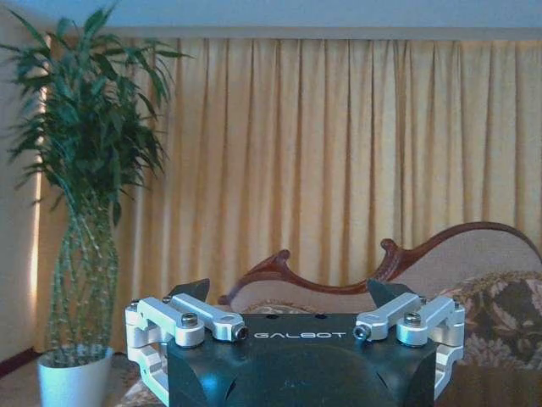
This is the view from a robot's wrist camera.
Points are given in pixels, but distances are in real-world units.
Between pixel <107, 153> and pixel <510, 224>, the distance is 2.55 metres.
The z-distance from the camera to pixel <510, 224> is 2.26 metres.
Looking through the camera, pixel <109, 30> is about 2.23 metres away.
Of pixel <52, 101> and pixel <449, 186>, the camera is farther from pixel <449, 186>.
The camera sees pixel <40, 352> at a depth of 2.31 metres.
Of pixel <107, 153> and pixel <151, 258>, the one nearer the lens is pixel <107, 153>.
